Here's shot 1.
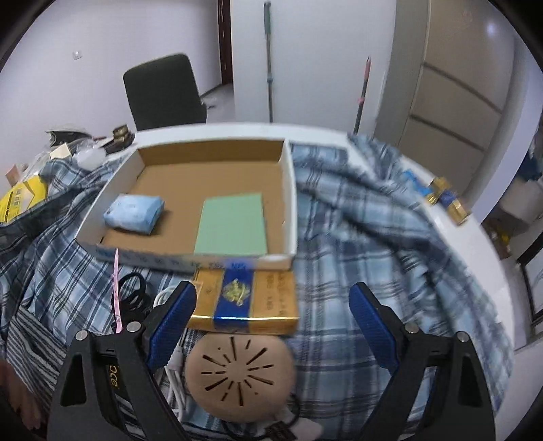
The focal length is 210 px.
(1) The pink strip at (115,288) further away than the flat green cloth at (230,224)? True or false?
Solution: False.
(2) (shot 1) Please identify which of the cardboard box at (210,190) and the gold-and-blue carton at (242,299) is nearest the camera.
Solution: gold-and-blue carton
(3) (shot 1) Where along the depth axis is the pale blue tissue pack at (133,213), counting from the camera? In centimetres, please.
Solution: 20.0
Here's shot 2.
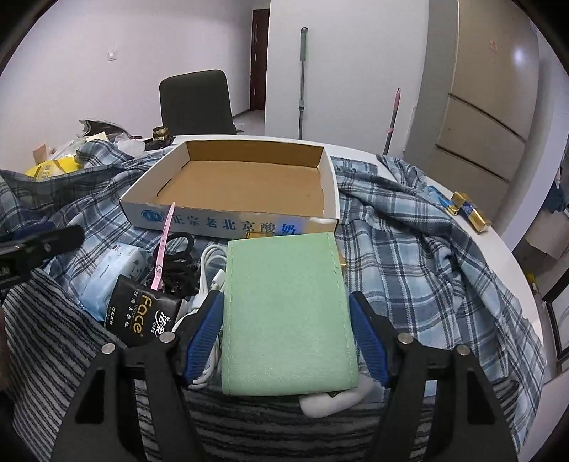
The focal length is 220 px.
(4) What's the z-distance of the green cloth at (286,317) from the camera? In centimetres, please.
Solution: 10.8
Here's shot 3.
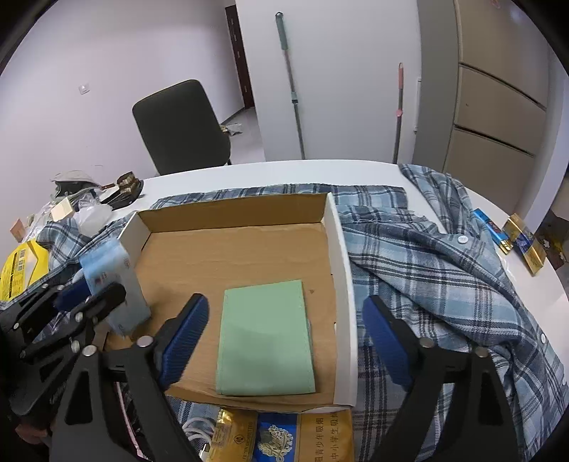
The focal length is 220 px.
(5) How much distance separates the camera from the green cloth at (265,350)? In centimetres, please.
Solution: 14.5
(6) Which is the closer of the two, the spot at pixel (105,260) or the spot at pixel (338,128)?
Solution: spot at pixel (105,260)
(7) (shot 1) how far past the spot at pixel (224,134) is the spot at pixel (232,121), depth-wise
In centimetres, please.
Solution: 190.1
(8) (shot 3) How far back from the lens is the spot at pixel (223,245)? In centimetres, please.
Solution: 23.0
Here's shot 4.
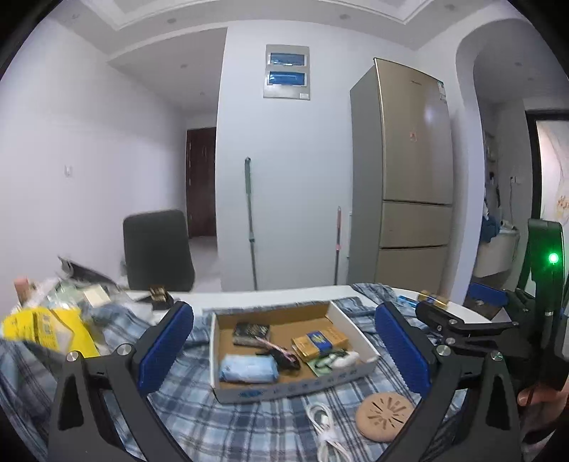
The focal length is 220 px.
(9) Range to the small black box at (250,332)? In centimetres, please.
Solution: 36.3
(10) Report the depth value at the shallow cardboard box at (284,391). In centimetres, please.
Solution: 24.0
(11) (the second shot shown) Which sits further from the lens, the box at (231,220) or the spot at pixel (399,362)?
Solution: box at (231,220)
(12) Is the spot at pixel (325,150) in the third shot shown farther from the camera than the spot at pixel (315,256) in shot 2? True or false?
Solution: True.
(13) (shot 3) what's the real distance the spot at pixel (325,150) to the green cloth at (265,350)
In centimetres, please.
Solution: 130.2
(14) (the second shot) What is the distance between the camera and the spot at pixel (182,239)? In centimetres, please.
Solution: 21.7
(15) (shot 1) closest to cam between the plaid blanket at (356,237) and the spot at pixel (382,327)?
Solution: spot at pixel (382,327)
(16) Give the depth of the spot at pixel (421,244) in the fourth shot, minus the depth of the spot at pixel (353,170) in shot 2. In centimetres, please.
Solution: 72.5
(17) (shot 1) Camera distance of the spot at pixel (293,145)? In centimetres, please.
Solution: 34.4
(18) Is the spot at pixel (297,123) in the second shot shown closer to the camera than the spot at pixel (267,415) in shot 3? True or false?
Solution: False.
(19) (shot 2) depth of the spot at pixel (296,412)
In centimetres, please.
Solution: 9.8
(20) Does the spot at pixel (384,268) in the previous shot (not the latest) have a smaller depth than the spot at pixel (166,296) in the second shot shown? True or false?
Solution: False.
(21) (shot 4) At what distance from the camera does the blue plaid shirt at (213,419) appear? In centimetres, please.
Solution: 19.8
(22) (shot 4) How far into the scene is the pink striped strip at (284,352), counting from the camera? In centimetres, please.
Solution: 30.4
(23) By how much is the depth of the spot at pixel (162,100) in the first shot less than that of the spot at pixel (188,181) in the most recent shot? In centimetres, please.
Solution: 303.3
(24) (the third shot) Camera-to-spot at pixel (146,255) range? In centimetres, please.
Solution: 23.4
